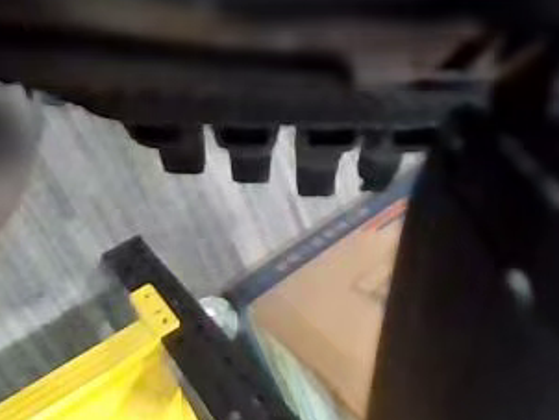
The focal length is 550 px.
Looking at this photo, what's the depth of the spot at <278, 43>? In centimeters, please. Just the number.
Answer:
5.6
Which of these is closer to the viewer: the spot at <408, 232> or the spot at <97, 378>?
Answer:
spot at <408, 232>
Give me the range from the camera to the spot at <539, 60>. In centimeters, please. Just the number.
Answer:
5.6
